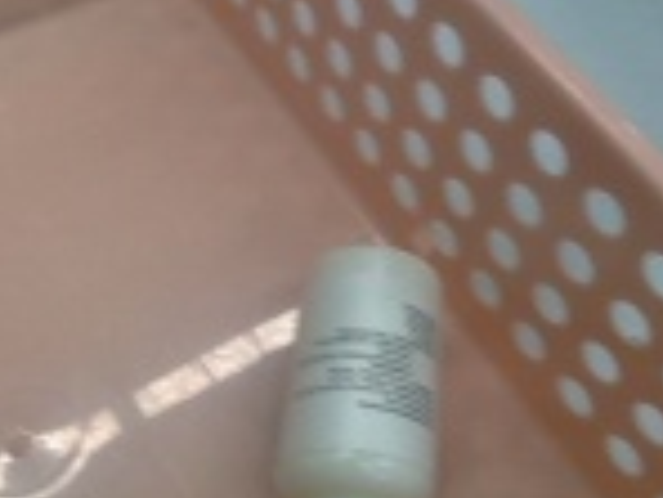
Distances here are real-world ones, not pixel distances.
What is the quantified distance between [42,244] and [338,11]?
0.293 ft

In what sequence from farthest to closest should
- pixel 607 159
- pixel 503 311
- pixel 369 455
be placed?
pixel 503 311 → pixel 369 455 → pixel 607 159

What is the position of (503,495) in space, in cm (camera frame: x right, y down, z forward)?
(3.7, 5.3, 20.9)

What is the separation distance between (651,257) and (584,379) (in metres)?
0.04

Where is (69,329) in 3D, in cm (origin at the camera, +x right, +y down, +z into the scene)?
(-5.9, 1.8, 22.3)

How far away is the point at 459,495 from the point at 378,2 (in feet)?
0.34

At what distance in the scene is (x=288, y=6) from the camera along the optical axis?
0.23 meters

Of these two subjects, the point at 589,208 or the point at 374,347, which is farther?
the point at 374,347

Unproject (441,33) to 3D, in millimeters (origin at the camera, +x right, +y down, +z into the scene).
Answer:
(21, -41, 185)

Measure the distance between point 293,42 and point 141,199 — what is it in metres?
0.05

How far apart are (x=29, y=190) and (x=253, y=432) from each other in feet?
0.28

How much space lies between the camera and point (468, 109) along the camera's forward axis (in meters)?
0.19

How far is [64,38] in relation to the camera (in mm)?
267

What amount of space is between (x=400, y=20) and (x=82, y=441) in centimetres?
11.1

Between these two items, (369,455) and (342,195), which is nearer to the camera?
(369,455)

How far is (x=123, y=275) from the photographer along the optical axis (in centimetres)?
23.1

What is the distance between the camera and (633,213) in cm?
16.2

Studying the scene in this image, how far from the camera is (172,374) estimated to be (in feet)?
0.72

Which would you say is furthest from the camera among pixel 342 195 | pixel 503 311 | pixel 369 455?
pixel 342 195

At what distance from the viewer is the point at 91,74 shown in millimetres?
261

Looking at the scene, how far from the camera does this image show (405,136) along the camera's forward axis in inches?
8.39

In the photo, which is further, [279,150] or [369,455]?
[279,150]

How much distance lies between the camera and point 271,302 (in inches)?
9.03
